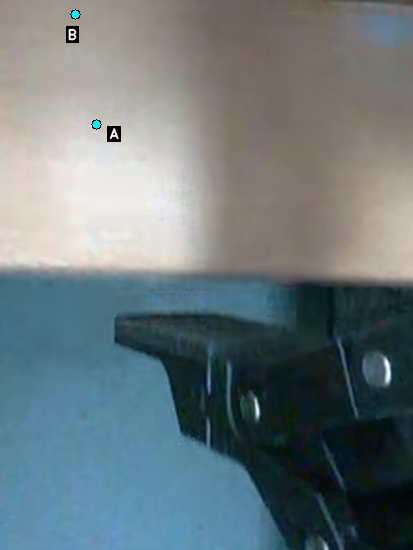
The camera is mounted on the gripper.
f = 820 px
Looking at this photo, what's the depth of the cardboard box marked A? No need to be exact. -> 0.12 m.
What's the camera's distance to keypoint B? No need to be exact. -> 0.12 m.
